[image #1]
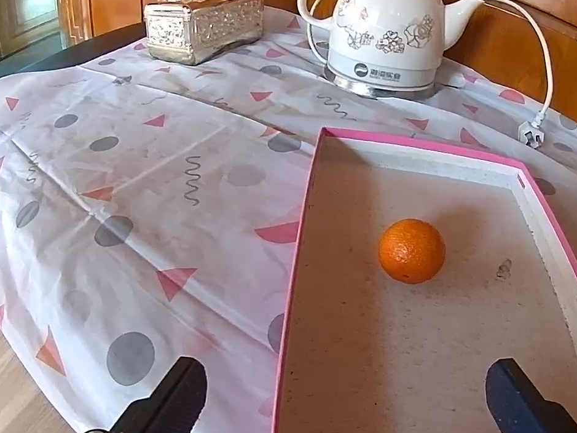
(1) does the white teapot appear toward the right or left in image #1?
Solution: right
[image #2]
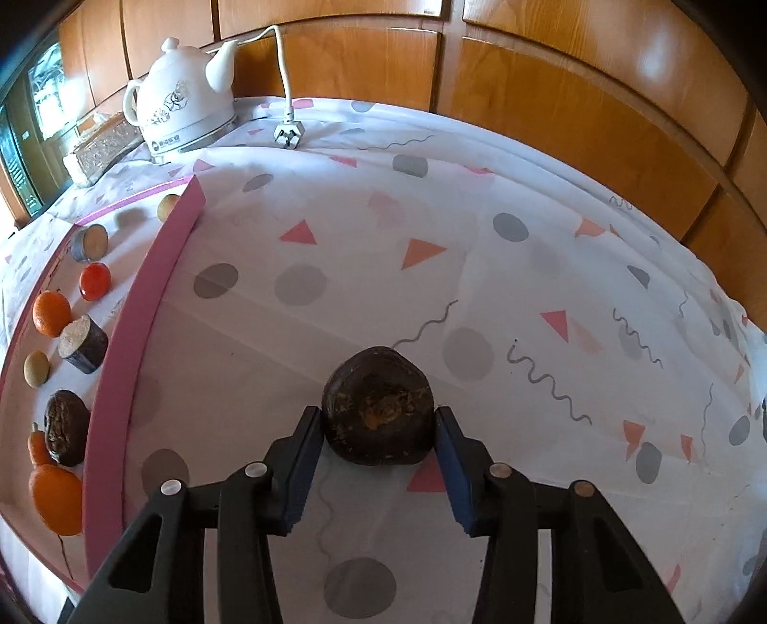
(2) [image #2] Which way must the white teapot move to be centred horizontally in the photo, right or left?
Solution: right
